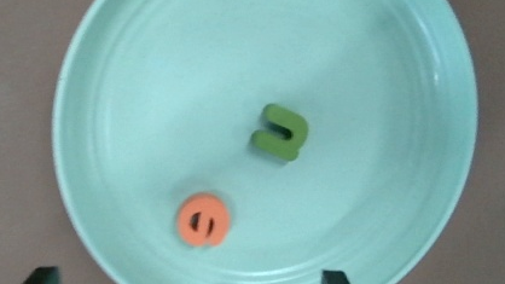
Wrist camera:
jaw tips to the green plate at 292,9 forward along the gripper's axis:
7.2 cm
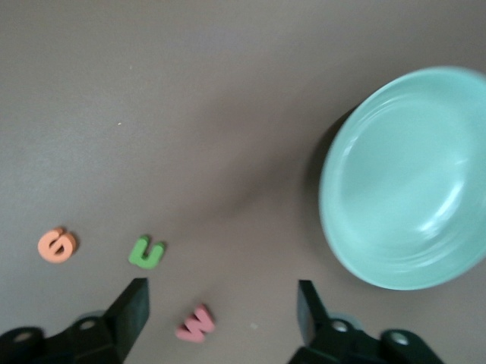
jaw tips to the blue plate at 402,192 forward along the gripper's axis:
11.5 cm
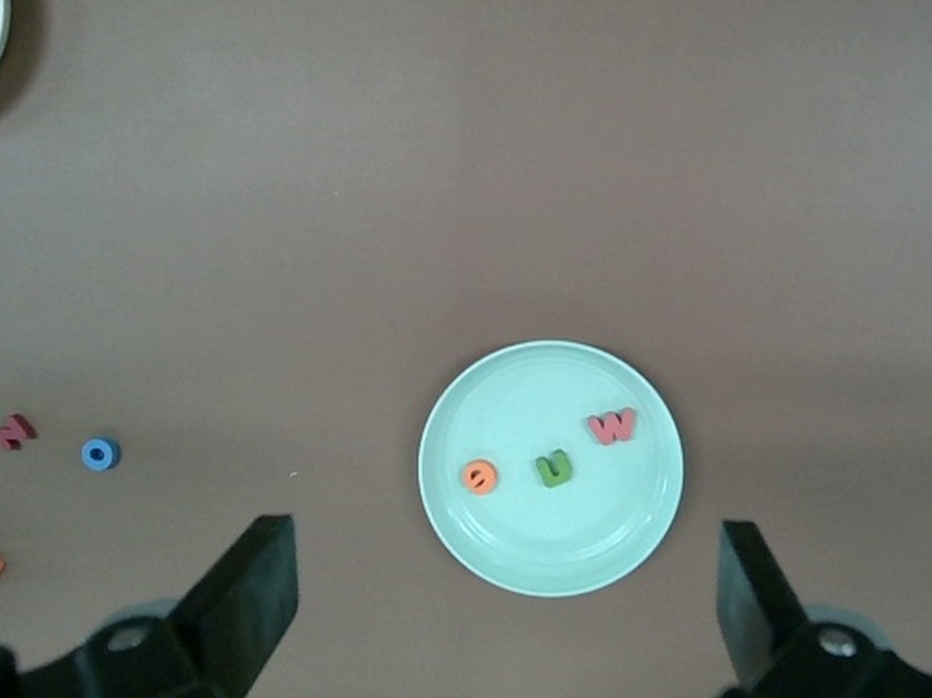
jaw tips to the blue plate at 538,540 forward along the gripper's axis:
37.9 cm
